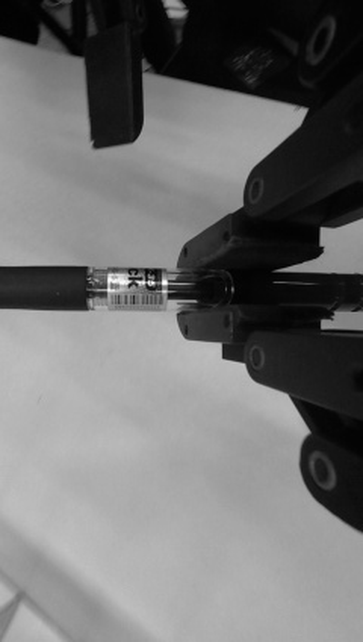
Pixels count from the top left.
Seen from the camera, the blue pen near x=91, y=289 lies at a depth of 7.2 centimeters.
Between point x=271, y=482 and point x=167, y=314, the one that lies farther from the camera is point x=167, y=314.
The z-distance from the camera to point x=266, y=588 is 15.0 centimeters.
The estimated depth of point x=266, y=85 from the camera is 21.1 centimeters.
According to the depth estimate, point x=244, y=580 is 15.3 centimeters from the camera.
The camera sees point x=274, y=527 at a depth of 15.5 centimeters.
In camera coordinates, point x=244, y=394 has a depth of 17.2 centimeters.
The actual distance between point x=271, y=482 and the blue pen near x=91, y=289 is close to 13.8 centimeters.
